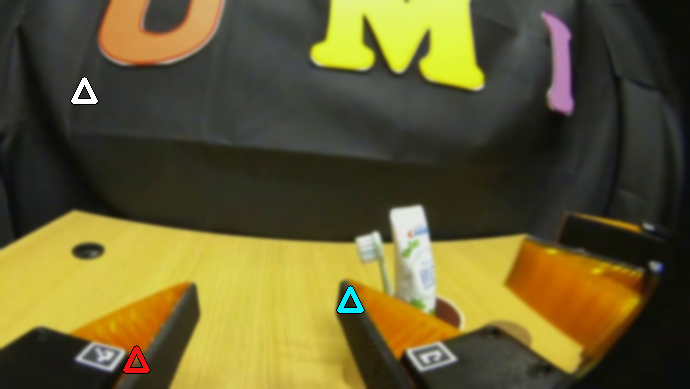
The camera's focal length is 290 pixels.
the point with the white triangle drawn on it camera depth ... 29.5 cm
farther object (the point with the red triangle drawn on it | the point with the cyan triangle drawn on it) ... the point with the cyan triangle drawn on it
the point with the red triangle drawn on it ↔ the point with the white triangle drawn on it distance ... 51.0 cm
